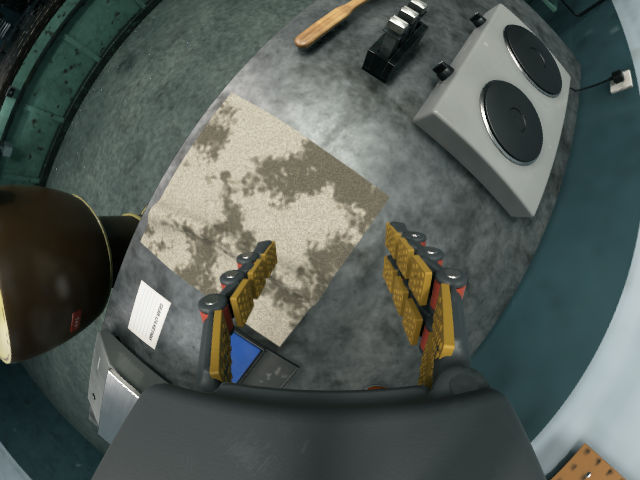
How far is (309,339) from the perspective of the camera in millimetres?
403

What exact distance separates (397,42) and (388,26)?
3.8 cm

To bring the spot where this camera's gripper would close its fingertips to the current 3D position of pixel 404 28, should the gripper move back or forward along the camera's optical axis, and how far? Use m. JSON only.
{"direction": "forward", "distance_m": 0.058}

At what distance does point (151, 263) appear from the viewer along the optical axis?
38.3 centimetres

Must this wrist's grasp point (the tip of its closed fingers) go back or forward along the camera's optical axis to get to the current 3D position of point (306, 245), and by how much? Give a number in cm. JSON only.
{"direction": "forward", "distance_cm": 21.6}

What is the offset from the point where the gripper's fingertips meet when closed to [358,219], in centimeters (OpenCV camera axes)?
(5.3, -4.6, 21.5)

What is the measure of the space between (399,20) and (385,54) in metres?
0.08

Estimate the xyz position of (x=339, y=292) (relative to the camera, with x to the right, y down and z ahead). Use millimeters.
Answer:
(32, 85, 397)

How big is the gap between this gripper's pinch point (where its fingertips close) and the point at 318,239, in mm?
216

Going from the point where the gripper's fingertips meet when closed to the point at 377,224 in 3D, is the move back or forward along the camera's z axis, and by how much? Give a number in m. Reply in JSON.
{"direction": "forward", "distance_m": 0.221}

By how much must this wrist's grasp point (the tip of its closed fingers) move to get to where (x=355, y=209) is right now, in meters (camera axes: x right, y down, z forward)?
(0.048, -0.061, 0.213)

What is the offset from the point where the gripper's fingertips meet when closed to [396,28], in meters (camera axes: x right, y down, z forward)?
(0.092, -0.289, 0.063)

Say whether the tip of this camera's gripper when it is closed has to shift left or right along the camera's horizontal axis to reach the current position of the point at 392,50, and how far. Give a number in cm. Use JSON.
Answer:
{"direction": "right", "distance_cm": 10.0}

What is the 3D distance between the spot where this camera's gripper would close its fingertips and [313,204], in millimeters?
222

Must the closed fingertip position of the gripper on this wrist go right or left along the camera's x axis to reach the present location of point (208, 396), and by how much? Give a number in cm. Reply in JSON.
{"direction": "left", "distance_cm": 3.2}

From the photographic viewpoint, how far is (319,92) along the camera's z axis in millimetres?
367

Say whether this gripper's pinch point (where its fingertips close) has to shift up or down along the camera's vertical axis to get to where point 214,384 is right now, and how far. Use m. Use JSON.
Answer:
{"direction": "down", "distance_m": 0.033}

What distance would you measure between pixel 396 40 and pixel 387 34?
0.049 feet

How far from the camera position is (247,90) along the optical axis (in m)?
0.36

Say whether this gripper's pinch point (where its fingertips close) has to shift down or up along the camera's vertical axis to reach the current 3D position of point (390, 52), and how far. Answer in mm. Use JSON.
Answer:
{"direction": "up", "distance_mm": 294}
